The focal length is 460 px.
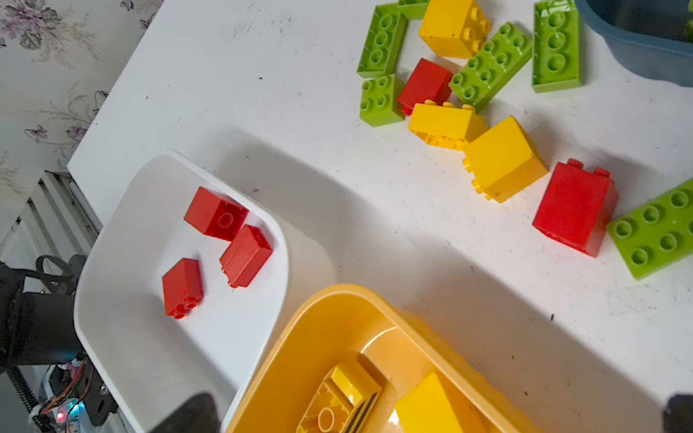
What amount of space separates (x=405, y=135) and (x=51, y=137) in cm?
62.4

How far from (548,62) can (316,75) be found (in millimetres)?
234

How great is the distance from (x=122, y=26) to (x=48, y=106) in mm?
148

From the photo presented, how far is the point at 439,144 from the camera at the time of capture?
32.9 centimetres

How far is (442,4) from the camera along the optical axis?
322 millimetres

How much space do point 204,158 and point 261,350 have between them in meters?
0.274

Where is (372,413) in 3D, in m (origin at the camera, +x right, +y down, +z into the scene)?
(0.021, 0.119, 0.320)

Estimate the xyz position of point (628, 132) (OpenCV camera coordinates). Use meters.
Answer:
(0.171, -0.047, 0.246)

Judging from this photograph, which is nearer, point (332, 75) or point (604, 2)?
point (604, 2)

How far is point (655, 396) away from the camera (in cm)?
21.7

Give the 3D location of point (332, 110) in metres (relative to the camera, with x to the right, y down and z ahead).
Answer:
(-0.009, -0.092, 0.418)

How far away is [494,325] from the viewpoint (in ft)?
0.919

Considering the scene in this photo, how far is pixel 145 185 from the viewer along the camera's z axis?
1.547 ft

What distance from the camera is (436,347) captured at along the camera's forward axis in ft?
0.795

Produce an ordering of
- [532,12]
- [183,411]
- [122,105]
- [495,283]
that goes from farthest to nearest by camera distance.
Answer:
[122,105]
[532,12]
[495,283]
[183,411]

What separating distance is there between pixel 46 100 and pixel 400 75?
59.2 centimetres

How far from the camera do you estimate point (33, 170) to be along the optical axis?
77.3 cm

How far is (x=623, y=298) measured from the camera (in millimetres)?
234

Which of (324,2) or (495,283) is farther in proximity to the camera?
(324,2)

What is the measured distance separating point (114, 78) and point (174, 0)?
168mm

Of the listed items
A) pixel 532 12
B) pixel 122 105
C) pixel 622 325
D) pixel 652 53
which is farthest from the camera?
pixel 122 105

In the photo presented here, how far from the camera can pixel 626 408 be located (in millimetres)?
225
